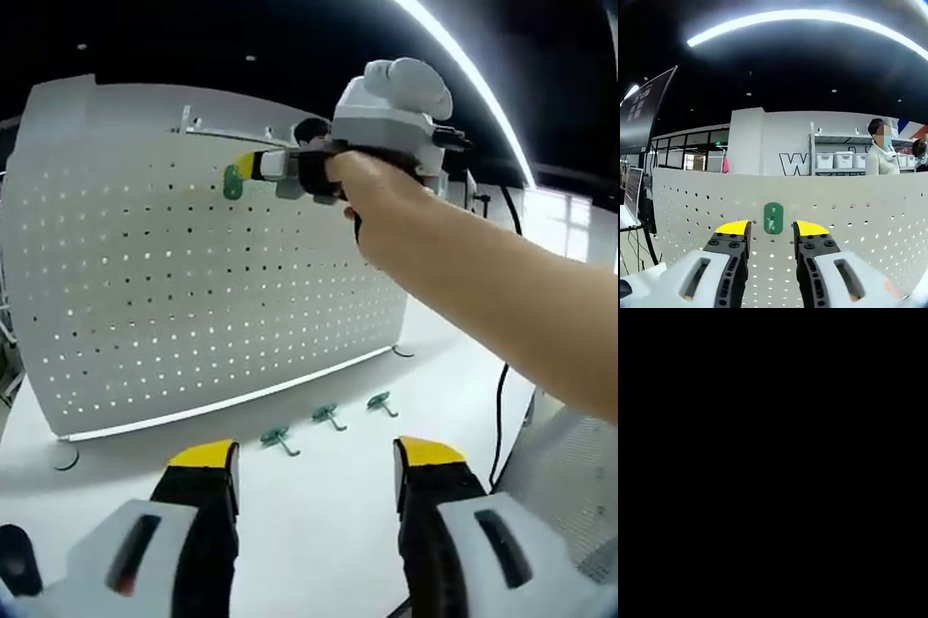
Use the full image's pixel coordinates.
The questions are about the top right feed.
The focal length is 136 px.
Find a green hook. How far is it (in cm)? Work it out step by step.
Position in the image: (773, 218)
Edges: (763, 218), (783, 218)
Span in pixels = 783 - 763 = 20 px
Physical span ~ 2.5 cm
Distance from the camera = focal length * physical span / span in pixels = 136 * 2.5 / 20 = 17.0 cm
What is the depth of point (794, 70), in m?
1.79
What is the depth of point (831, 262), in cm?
4.9
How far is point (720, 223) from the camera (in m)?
0.17
